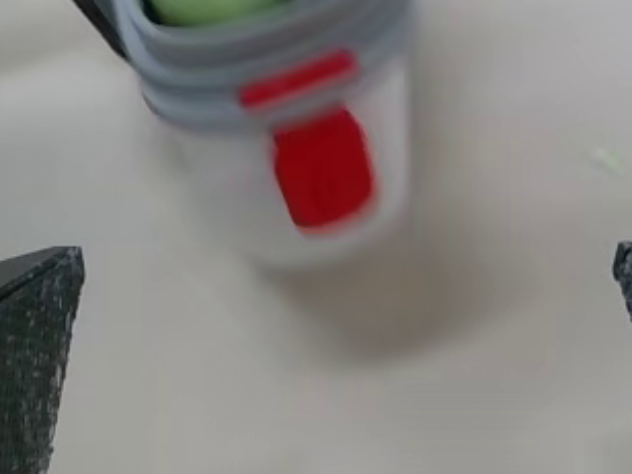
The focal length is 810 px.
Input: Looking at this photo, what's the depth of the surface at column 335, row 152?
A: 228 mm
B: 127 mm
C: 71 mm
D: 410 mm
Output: B
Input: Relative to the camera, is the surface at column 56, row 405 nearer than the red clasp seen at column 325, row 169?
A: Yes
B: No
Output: A
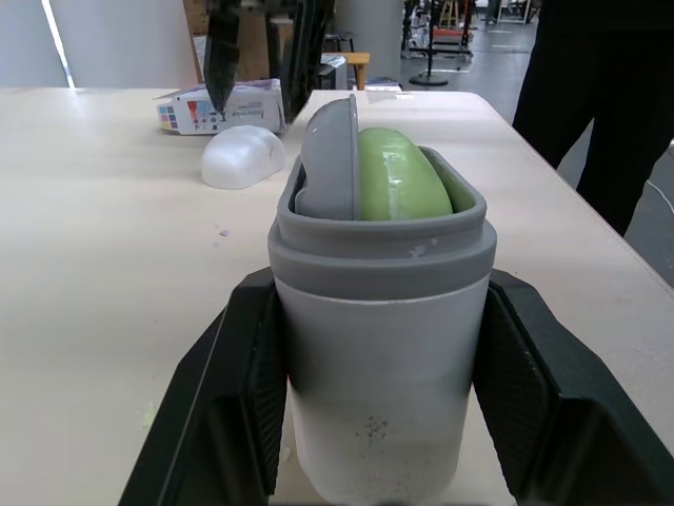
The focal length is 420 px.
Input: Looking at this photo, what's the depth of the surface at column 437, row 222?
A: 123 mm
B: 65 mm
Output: B
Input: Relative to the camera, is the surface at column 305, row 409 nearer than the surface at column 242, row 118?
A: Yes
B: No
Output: A
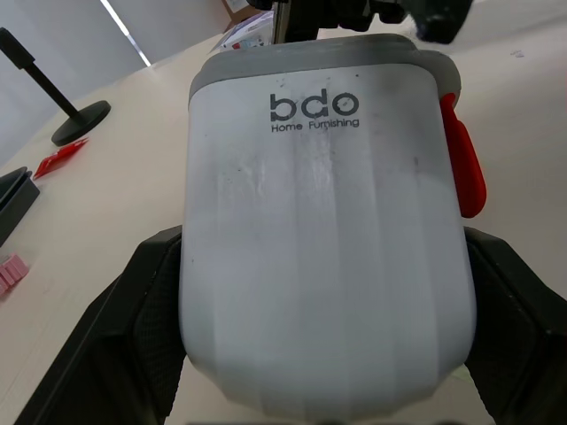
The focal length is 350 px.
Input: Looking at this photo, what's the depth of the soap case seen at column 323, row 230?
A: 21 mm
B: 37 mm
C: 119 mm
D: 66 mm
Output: D
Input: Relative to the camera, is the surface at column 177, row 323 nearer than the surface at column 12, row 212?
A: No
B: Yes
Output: B
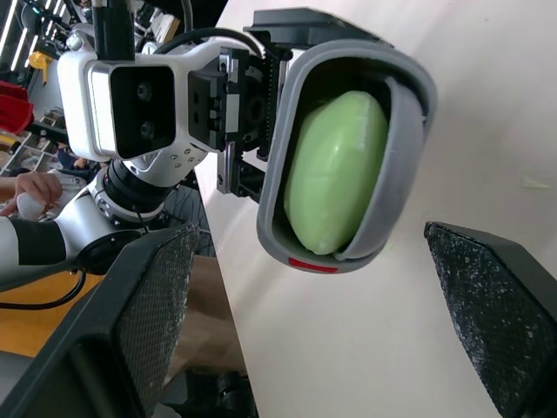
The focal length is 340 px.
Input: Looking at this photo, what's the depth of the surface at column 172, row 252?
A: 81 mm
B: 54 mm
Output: A
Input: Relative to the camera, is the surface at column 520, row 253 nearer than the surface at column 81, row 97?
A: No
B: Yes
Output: B
